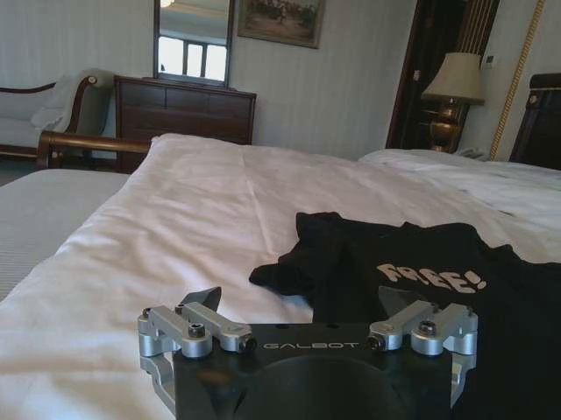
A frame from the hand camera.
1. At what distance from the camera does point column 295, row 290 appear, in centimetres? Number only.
39.2
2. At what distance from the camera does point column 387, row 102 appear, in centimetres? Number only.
375.4
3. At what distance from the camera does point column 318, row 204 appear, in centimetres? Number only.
80.2
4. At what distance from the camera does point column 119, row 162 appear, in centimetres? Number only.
293.9
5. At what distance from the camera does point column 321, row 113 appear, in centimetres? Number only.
365.9
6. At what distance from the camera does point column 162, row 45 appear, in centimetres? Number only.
313.7
